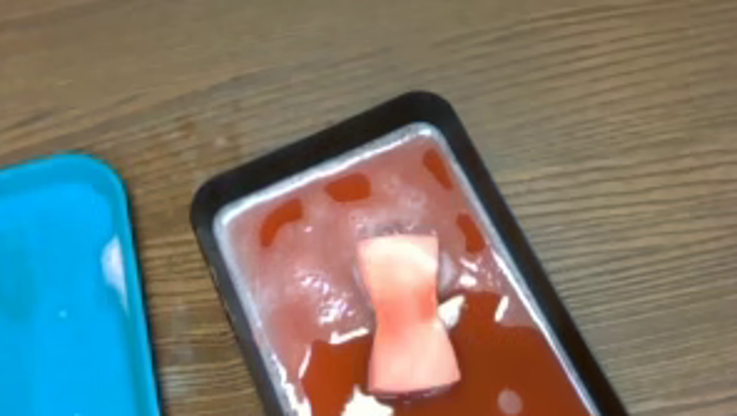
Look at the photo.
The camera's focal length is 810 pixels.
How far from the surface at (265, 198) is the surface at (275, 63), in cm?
11.4 cm
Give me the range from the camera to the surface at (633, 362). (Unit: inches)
19.9 in
